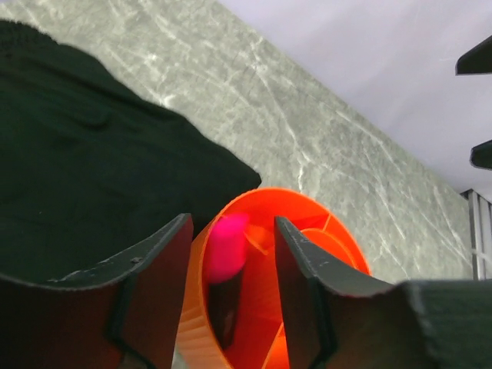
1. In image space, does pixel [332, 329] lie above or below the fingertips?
below
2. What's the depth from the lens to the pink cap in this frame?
18.5 cm
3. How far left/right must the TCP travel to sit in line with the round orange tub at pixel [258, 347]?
1.5 cm to the right
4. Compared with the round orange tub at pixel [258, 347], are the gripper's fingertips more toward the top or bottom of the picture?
top
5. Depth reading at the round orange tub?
17.5 cm
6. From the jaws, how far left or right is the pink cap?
0.6 cm to the left
